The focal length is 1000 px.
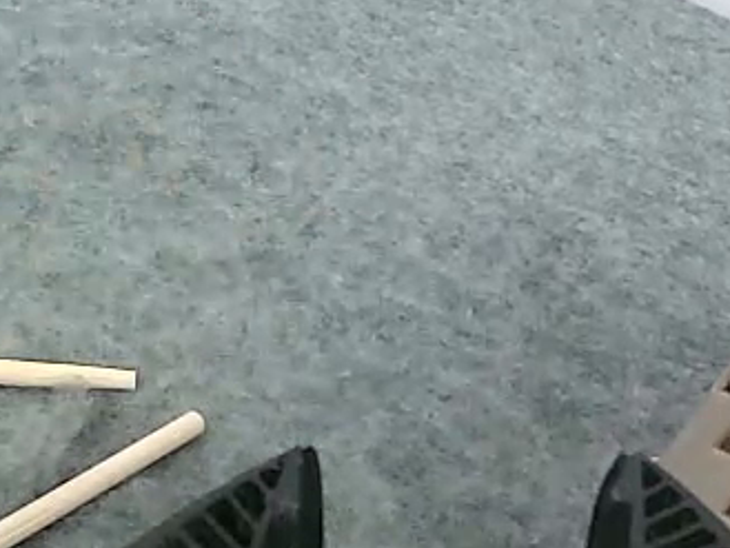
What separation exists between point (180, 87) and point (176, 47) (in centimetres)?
1.5

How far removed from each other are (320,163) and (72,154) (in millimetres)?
60

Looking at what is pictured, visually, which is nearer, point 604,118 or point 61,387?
point 61,387

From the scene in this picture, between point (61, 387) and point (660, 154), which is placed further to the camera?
point (660, 154)

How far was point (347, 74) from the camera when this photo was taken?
10.86 inches

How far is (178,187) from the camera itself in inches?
9.42

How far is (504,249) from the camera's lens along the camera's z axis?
250 millimetres

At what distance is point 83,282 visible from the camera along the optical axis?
0.717 ft

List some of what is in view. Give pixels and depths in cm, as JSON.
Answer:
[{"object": "grey mat", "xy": [109, 32], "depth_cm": 26.6}]

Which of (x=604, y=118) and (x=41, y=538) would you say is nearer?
(x=41, y=538)

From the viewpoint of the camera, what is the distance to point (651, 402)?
0.23 m

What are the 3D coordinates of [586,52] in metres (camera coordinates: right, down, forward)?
(0.067, -0.067, 0.305)

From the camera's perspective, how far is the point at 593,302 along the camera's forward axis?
0.25 meters

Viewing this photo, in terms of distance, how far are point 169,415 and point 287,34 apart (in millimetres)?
123

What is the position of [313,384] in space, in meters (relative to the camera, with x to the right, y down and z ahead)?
(-0.011, 0.024, 0.215)

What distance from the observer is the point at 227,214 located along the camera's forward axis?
0.24m

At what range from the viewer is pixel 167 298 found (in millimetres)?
220
